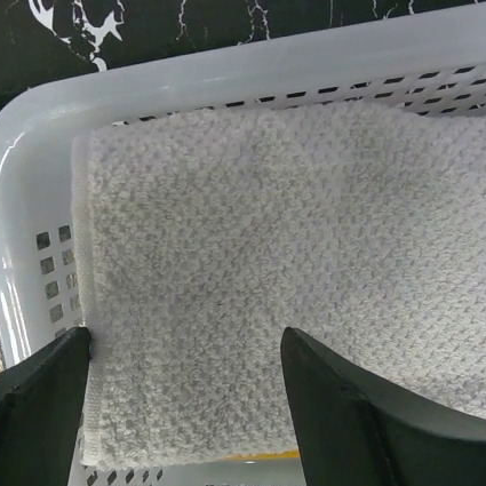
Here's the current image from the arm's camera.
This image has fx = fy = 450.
find the forward offset of the towel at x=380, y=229 from the fingertips along the gripper's axis
Report lengths in millimeters. A rough figure will do. Tell me briefly. It's 32mm.
The white basket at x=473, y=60 closer than 87mm to the fingertips? Write 1 for yes and 0 for no. 0
You're trying to reach the towel. Move left or right? Tell me briefly. Going by the photo, right.
